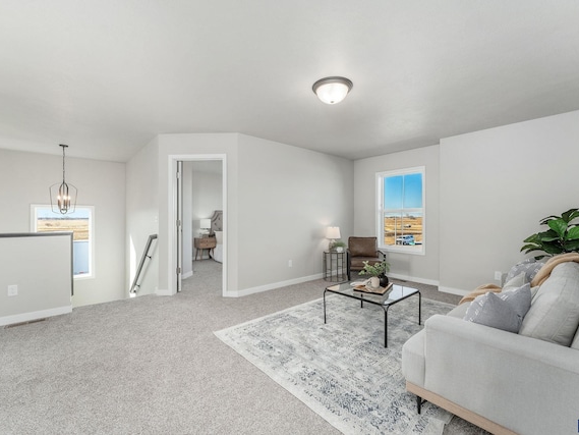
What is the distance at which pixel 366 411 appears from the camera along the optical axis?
177cm

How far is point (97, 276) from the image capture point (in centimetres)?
625

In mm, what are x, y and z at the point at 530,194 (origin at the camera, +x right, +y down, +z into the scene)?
(3291, -320, 3596)

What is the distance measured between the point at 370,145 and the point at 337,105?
1.97 meters

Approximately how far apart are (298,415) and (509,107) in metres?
3.91

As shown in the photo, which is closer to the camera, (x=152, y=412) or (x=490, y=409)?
(x=490, y=409)

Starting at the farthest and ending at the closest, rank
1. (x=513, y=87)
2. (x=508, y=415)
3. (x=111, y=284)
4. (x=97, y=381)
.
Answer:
1. (x=111, y=284)
2. (x=513, y=87)
3. (x=97, y=381)
4. (x=508, y=415)

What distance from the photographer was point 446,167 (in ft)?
14.5

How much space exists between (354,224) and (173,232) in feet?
12.7

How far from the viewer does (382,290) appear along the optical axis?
301 centimetres

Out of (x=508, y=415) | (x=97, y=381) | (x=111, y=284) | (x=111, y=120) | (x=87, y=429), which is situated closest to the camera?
(x=508, y=415)

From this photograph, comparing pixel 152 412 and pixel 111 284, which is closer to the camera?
pixel 152 412

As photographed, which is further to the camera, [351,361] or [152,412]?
[351,361]

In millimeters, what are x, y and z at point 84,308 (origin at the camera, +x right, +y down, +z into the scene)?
(-2785, 1236, 3789)

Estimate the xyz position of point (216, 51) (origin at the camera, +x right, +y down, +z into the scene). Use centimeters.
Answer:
(-57, -131, 216)

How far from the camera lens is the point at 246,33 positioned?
193 cm

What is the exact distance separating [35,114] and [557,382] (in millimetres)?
5488

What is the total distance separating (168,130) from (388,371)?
420 cm

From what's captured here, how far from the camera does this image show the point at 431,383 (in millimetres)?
1663

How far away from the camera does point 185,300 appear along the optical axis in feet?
13.7

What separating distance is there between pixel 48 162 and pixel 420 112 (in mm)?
7132

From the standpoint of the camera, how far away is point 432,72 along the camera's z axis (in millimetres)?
2428

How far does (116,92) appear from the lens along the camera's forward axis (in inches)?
114
